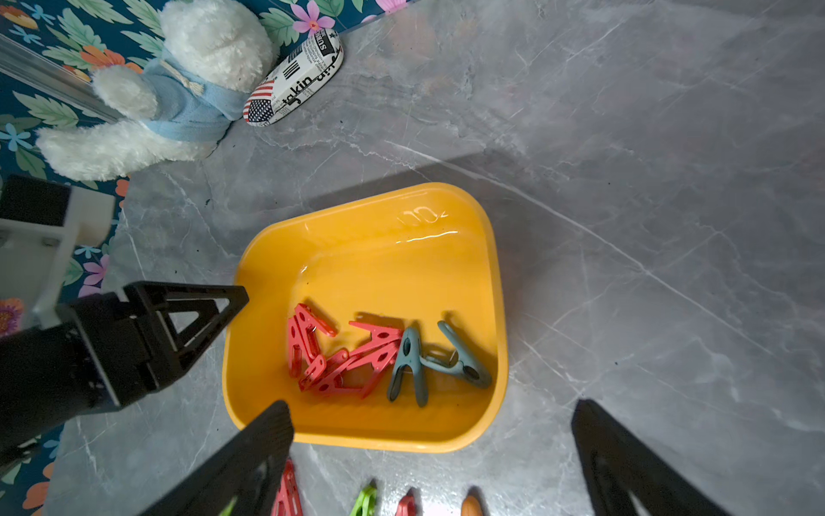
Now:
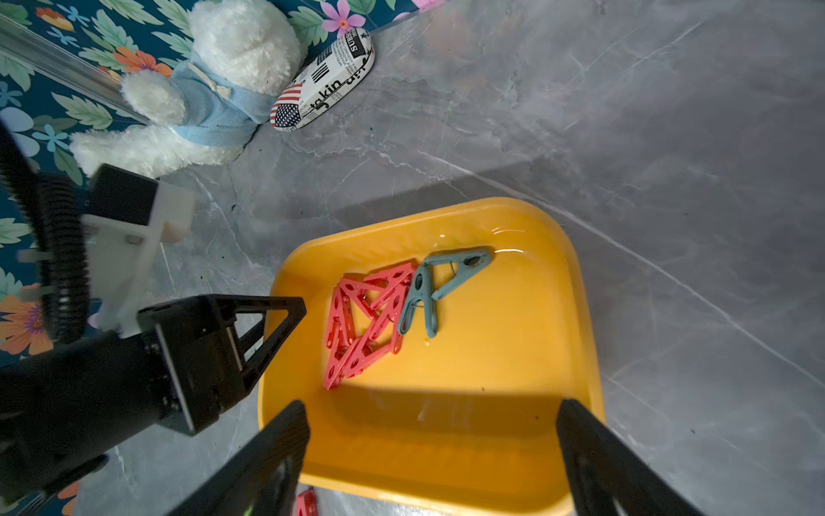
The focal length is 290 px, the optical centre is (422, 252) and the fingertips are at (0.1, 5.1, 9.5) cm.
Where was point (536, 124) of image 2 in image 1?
[488, 113]
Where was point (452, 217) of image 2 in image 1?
[397, 200]
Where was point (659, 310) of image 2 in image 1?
[589, 265]
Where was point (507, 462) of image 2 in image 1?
[444, 412]
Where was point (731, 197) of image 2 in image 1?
[644, 168]
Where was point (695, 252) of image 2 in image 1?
[617, 214]
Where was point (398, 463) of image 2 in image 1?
[355, 417]
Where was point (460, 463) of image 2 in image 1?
[404, 415]
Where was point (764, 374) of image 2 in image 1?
[669, 310]
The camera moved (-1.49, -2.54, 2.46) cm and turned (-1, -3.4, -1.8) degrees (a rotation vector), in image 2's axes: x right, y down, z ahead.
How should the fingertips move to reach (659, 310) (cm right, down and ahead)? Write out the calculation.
Match in image 1: (589, 265)
Lens distortion: small
With the camera's turn undone = (589, 265) rotated by (1, 3.4, 1.8) degrees = (612, 266)
Shift in x = 612 − 659 = -47 px
Pixels from centre = 612 − 422 = 190 px
Depth = (focal length × move right − pixels from centre × move ahead) / shift = (290 × (-1.49) − 190 × 2.46) / (-47) = (-432.1 − 467.4) / (-47) = -899.5 / (-47) = 19.1 cm
Right of the camera ≈ 15.6 cm
Down from the camera ≈ 3.6 cm
Offset = (right, down, depth) − fingertips = (15.6, 3.6, 19.1) − (0.1, 5.1, 9.5) = (15.5, -1.5, 9.6) cm
If I closed now, would that point be between the fingertips? no
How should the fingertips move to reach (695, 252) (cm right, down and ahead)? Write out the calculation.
Match in image 1: (617, 214)
Lens distortion: small
With the camera's turn undone = (617, 214) rotated by (1, 3.4, 1.8) degrees = (645, 214)
Shift in x = 645 − 695 = -50 px
Pixels from centre = 645 − 422 = 223 px
Depth = (focal length × move right − pixels from centre × move ahead) / shift = (290 × (-1.49) − 223 × 2.46) / (-50) = (-432.1 − 548.58) / (-50) = -980.68 / (-50) = 19.6 cm
Right of the camera = (x − centre x) × depth / focal length = (695 − 422) × 19.6 / 290 = 18.5 cm
Down from the camera = (y − centre y) × depth / focal length = (252 − 252) × 19.6 / 290 = 0.0 cm
Offset = (right, down, depth) − fingertips = (18.5, 0.0, 19.6) − (0.1, 5.1, 9.5) = (18.4, -5.1, 10.1) cm
If I closed now, would that point be between the fingertips? no
